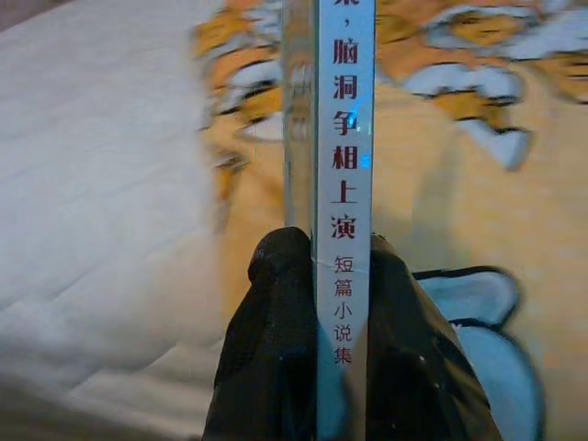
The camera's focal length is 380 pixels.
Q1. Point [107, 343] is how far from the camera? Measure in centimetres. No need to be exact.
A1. 34 centimetres.

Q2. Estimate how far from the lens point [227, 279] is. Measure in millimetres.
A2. 309 millimetres.

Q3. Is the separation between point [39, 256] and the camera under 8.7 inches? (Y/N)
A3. N.

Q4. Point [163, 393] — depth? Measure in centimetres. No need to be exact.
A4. 34 centimetres.

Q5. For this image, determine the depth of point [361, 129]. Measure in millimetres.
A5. 65 millimetres.

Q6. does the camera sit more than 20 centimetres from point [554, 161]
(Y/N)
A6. Y.

